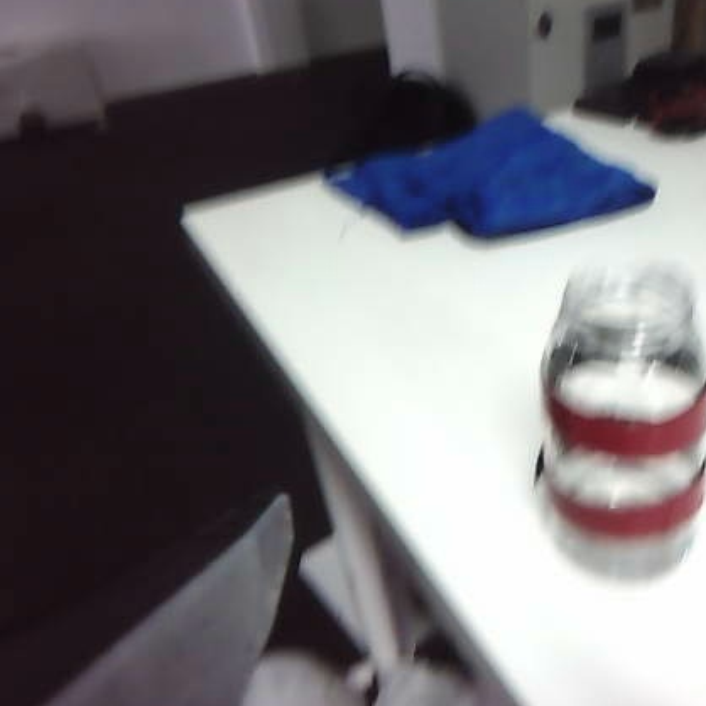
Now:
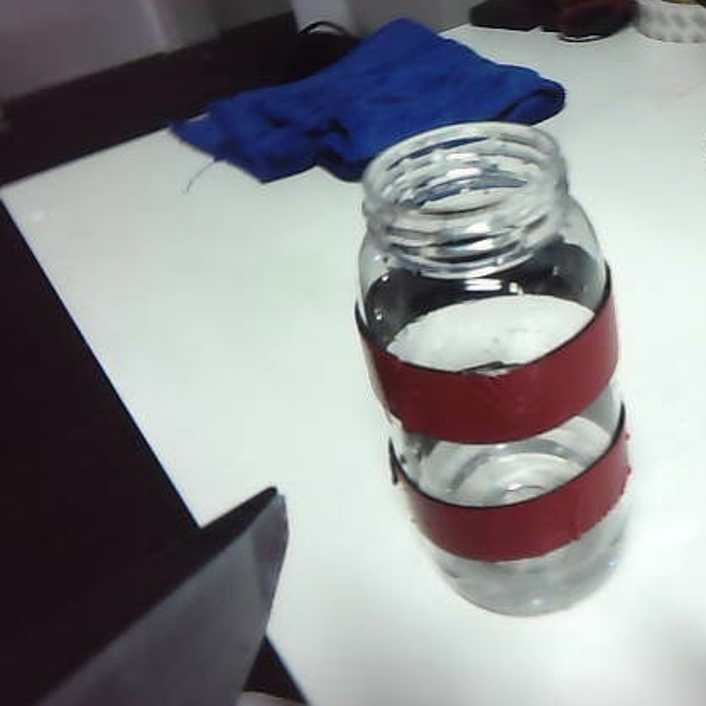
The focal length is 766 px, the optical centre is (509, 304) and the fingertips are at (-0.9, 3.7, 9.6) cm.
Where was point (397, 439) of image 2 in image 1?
[548, 453]
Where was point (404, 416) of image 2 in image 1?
[562, 438]
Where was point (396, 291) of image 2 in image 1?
[572, 356]
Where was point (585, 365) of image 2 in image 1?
[688, 426]
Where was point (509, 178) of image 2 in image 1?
[657, 298]
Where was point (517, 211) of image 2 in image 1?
[659, 321]
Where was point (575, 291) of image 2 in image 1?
[686, 376]
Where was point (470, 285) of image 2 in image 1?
[621, 361]
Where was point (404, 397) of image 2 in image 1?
[566, 426]
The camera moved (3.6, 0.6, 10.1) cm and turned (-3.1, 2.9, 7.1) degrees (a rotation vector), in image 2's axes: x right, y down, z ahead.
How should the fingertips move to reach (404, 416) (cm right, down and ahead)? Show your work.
In image 1: (562, 438)
Lens distortion: small
Without the rotation = (562, 438) rotated by (3.1, -2.9, -7.1) degrees = (536, 390)
Disparity in x = 536 - 404 = 132 px
Pixels from centre = 536 - 509 = 27 px
Depth = (focal length × move right - pixels from centre × move ahead) / disparity = (766 × 3.6 - 27 × 10.1) / 132 = (2757.6 - 272.7) / 132 = 2484.9 / 132 = 18.8 cm
Right of the camera = (x - centre x) × depth / focal length = (404 - 509) × 18.8 / 766 = -2.6 cm
Down from the camera = (y - centre y) × depth / focal length = (416 - 304) × 18.8 / 766 = 2.7 cm
From the fingertips = (right, down, depth) - fingertips = (-2.6, 2.7, 18.8) - (-0.9, 3.7, 9.6) = (-1.7, -1.0, 9.2) cm
If I closed now, would that point be between the fingertips? no
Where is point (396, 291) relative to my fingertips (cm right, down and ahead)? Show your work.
In image 1: (572, 356)
Lens distortion: small
Without the rotation = (572, 356) rotated by (3.1, -2.9, -7.1) degrees = (536, 309)
Disparity in x = 536 - 396 = 140 px
Pixels from centre = 536 - 509 = 27 px
Depth = (focal length × move right - pixels from centre × move ahead) / disparity = (766 × 3.6 - 27 × 10.1) / 140 = (2757.6 - 272.7) / 140 = 2484.9 / 140 = 17.7 cm
Right of the camera = (x - centre x) × depth / focal length = (396 - 509) × 17.7 / 766 = -2.6 cm
Down from the camera = (y - centre y) × depth / focal length = (291 - 304) × 17.7 / 766 = -0.3 cm
From the fingertips = (right, down, depth) - fingertips = (-2.6, -0.3, 17.7) - (-0.9, 3.7, 9.6) = (-1.7, -4.0, 8.1) cm
If I closed now, would that point be between the fingertips? no
